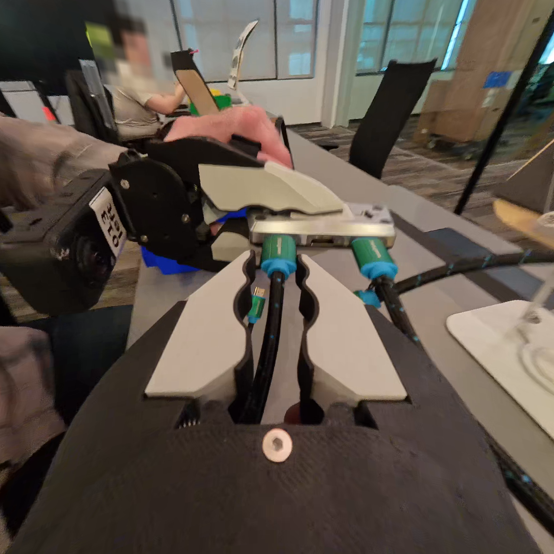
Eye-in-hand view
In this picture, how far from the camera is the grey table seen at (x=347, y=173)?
about 88.3 centimeters
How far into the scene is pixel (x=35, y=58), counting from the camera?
about 248.1 centimeters
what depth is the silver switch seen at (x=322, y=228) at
about 14.8 centimeters
